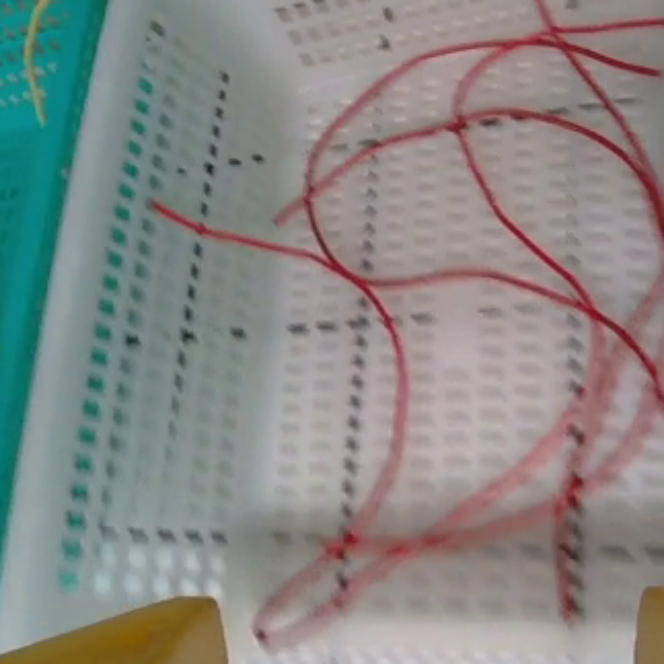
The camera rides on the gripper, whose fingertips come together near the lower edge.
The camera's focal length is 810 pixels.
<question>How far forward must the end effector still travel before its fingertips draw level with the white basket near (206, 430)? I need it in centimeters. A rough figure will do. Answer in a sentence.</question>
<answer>The gripper's remaining advance to be level with the white basket near (206, 430) is 24 cm.</answer>
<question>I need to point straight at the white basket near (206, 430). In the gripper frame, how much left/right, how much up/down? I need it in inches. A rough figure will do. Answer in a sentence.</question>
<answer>In gripper coordinates, pointing the fingers straight at the white basket near (206, 430) calls for a shift of 4 in to the left and 5 in down.</answer>
